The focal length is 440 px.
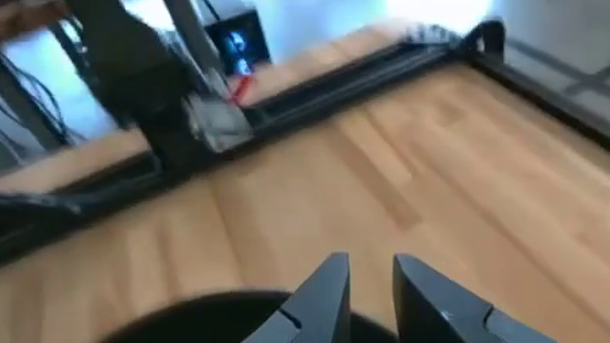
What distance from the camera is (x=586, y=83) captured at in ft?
5.860

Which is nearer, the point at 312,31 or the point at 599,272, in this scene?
the point at 599,272

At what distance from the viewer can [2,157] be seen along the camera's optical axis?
1539 mm

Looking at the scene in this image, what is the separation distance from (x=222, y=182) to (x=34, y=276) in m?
0.211

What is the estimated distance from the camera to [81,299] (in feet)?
1.391

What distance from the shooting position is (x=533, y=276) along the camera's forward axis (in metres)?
0.322

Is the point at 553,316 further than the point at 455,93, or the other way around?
the point at 455,93

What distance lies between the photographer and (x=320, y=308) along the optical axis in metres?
0.073

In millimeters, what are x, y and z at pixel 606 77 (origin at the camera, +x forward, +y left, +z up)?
(1784, -1278, 400)

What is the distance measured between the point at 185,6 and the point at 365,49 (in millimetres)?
985

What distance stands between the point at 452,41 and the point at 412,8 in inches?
91.14

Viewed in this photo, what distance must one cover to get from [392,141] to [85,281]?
343 millimetres

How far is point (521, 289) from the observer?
317 mm

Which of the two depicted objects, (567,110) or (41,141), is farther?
(41,141)

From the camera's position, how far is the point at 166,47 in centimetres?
43.8

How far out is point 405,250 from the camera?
371 millimetres

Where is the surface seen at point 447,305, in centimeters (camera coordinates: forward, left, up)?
(7.4, -2.5, -2.4)
